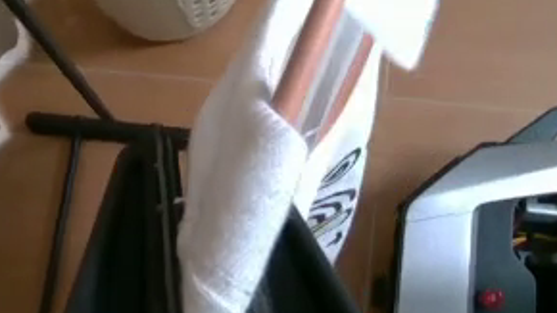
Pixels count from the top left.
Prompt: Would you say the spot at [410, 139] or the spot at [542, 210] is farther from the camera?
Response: spot at [410, 139]

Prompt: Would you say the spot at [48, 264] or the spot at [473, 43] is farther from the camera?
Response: spot at [473, 43]

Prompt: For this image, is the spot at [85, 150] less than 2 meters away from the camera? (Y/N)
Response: Y

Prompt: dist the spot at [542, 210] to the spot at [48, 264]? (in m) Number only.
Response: 0.88

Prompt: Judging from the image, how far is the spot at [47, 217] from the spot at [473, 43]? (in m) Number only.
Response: 0.94

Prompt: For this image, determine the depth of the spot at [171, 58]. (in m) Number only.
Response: 1.32

